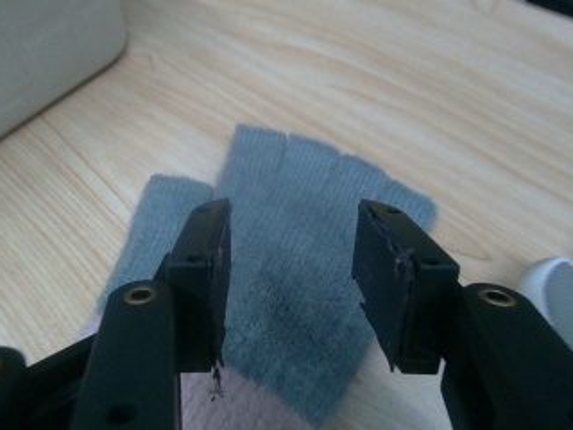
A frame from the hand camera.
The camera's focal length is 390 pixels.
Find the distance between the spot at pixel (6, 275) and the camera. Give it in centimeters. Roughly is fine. roughly 14cm
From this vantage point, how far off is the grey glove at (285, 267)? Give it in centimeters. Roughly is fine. roughly 15cm
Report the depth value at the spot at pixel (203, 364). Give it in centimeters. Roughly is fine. roughly 8cm
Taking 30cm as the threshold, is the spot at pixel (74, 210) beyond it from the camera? no
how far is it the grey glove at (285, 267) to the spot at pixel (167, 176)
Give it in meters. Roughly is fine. roughly 0.07m
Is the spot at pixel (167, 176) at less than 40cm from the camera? yes
